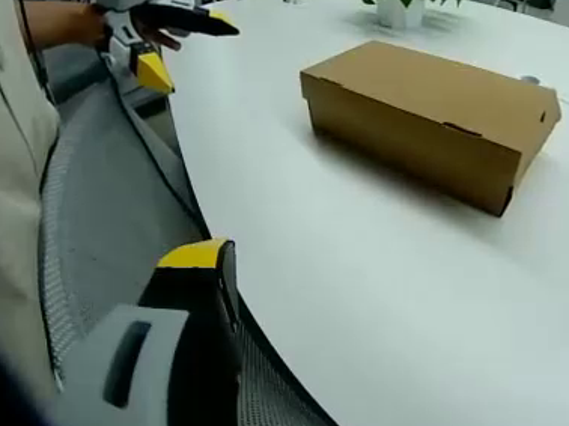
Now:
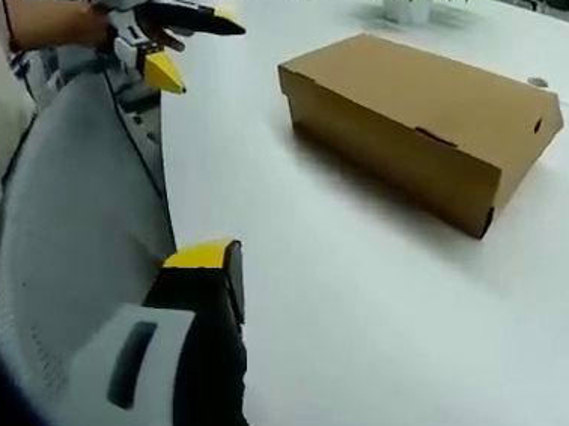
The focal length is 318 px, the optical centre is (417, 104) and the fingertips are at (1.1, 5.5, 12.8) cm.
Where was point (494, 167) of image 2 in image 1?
[514, 151]
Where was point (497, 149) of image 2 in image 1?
[513, 137]
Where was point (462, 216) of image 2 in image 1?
[484, 196]
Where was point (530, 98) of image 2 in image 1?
[533, 93]
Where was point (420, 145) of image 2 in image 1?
[444, 137]
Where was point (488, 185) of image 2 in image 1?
[508, 168]
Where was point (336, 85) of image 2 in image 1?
[362, 88]
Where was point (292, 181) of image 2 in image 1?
[316, 177]
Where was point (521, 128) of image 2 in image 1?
[530, 120]
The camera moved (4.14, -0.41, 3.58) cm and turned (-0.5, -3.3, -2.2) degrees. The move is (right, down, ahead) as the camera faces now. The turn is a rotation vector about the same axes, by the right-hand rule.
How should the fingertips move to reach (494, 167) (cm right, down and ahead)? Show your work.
In image 1: (514, 151)
Lens distortion: too large to triangulate
Depth ≈ 22.6 cm
Right of the camera ≈ 5.6 cm
Down from the camera ≈ 4.7 cm
From the fingertips = (right, down, depth) − fingertips = (5.6, 4.7, 22.6) − (1.1, 5.5, 12.8) = (4.5, -0.8, 9.8) cm
Would closing now pinch that exact spot? no
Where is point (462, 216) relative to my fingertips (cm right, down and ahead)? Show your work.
In image 1: (484, 196)
Lens distortion: small
With the camera's turn undone = (484, 196) rotated by (0.5, 3.3, 2.2) degrees = (500, 197)
Disparity in x = 500 − 462 = 38 px
Pixels from centre = 500 − 417 = 83 px
Depth = (focal length × move right − pixels from centre × move ahead) / disparity = (318 × 4.14 − 83 × 3.58) / 38 = (1316.52 − 297.14) / 38 = 1019.38 / 38 = 26.8 cm
Right of the camera ≈ 4.0 cm
Down from the camera ≈ 9.9 cm
From the fingertips = (right, down, depth) − fingertips = (4.0, 9.9, 26.8) − (1.1, 5.5, 12.8) = (2.9, 4.4, 14.0) cm
Would closing now pinch that exact spot? no
